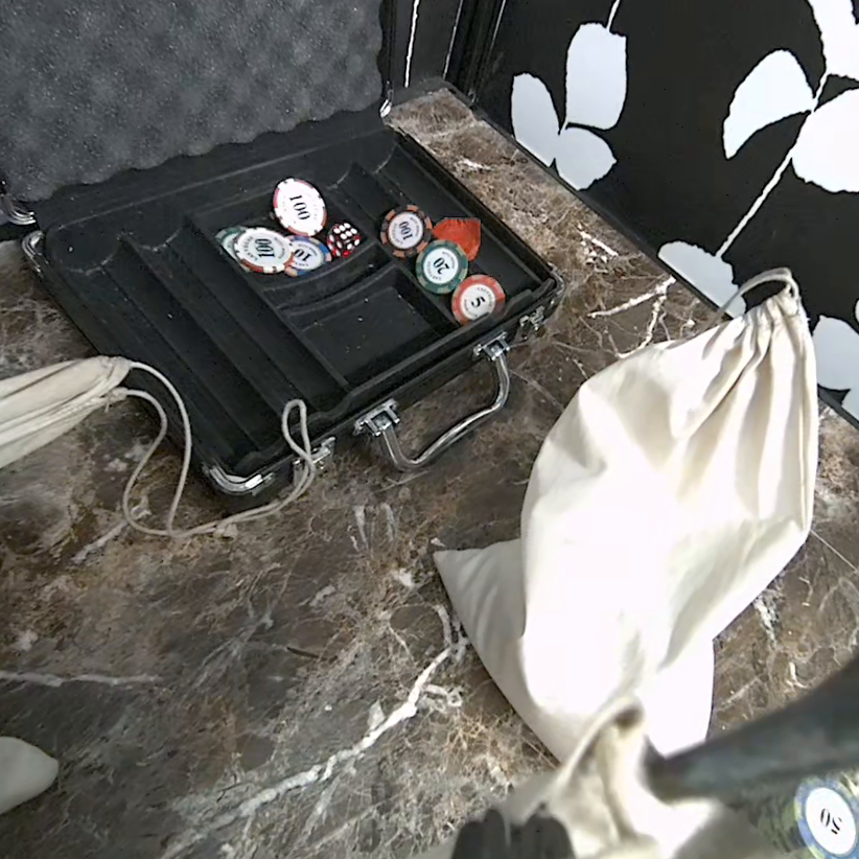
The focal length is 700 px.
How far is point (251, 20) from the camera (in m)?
0.46
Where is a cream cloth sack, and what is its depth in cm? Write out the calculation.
Pixel: (674, 472)
Edge pixels: (560, 417), (760, 590)
Size in pixels = sqrt((760 - 560)^2 + (590 - 417)^2) = 264 px
Physical size ≈ 13.5 cm
Depth = focal length * physical size / size in pixels = 700 * 13.5 / 264 = 35.8 cm
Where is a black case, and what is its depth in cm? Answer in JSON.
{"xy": [145, 19], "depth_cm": 41.1}
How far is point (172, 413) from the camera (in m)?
0.38
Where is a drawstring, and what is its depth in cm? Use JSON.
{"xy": [298, 407], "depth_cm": 39.0}
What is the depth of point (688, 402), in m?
0.39
